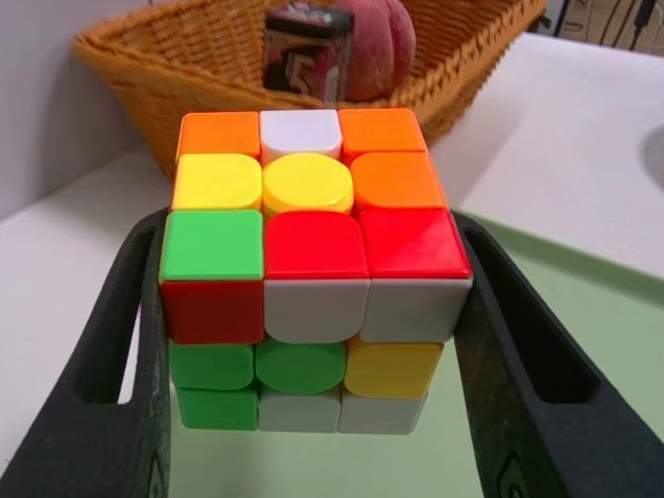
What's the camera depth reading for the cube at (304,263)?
approximately 4.0 inches
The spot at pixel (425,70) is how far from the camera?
approximately 18.5 inches
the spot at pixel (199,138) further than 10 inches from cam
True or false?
false
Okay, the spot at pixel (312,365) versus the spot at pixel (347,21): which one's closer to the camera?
the spot at pixel (312,365)
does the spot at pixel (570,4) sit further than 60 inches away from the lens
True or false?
true
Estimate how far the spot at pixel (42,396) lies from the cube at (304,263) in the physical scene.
approximately 6.7 inches
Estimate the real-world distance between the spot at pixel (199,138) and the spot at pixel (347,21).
approximately 8.8 inches
